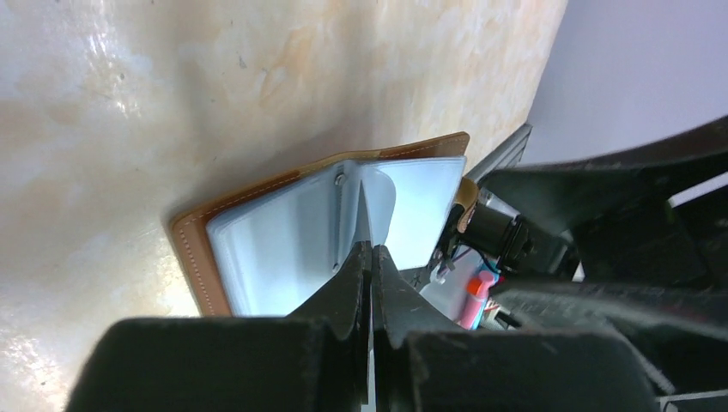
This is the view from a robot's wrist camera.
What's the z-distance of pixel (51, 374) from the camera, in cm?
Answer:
~12.7 cm
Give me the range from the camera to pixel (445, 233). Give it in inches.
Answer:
~18.3 in
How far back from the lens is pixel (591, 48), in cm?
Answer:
~58.7 cm
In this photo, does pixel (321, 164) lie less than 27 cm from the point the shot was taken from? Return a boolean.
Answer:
true
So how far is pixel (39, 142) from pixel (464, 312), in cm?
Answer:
~92.6 cm
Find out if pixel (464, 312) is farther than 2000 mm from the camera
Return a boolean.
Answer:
false
